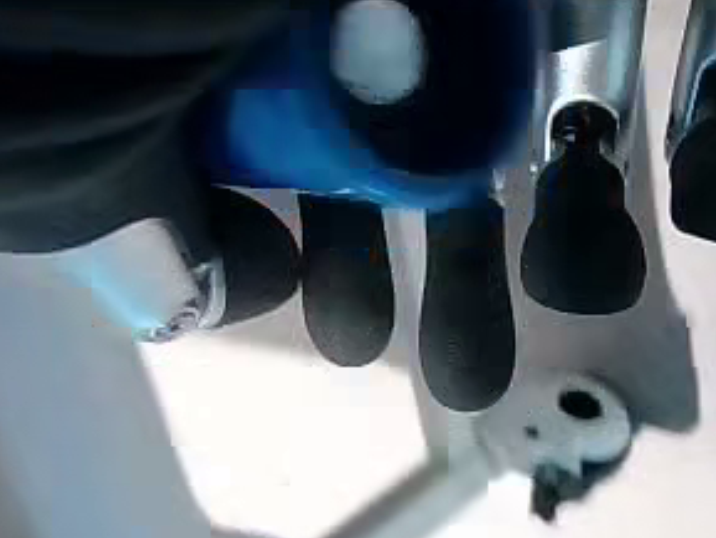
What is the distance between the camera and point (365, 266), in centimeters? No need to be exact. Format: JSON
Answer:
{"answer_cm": 13}
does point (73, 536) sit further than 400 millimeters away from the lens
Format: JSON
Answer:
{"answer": false}
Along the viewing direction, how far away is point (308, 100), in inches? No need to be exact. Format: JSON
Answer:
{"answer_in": 3}
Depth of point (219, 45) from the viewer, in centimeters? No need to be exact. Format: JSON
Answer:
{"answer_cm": 7}
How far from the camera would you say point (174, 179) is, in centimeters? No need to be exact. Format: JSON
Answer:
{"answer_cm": 8}
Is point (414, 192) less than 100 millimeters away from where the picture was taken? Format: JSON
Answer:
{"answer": true}
